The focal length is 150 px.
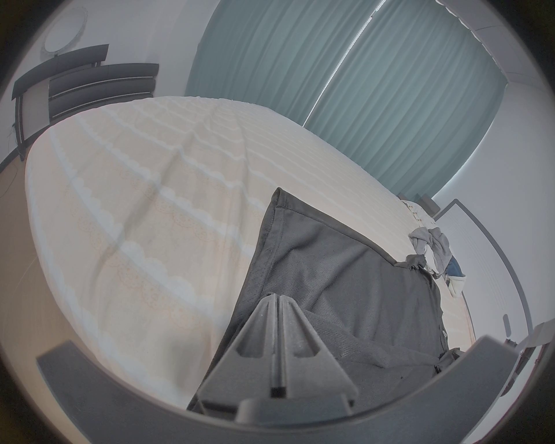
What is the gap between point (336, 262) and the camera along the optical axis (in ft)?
0.662

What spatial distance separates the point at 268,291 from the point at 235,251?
0.052 metres

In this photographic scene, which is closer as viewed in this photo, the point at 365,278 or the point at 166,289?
the point at 166,289

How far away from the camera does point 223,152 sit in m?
0.265

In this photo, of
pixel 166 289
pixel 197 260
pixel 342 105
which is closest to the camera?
pixel 166 289

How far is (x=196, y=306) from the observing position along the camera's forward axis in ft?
0.342

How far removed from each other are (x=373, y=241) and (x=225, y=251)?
1.087 ft

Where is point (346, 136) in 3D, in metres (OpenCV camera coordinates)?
(0.696, -0.860, 1.291)

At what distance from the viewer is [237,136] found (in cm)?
34.1

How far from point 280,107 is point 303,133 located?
826 millimetres

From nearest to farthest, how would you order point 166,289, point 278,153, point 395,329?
1. point 166,289
2. point 395,329
3. point 278,153

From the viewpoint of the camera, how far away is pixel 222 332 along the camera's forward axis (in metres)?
0.098

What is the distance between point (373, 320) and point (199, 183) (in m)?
0.305

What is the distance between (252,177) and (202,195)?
101 mm

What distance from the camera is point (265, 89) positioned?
122.9cm

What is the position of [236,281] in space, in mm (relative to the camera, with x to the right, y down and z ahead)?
(-38, 55, 132)

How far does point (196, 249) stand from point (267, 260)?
7.3 centimetres

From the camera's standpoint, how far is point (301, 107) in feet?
4.135

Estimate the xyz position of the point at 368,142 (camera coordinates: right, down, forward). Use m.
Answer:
(0.920, -0.801, 1.247)

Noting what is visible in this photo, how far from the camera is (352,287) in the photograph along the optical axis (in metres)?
0.185

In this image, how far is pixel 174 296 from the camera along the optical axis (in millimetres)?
100

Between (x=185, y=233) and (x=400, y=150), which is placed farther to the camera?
(x=400, y=150)

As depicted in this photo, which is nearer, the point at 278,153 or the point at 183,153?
the point at 183,153
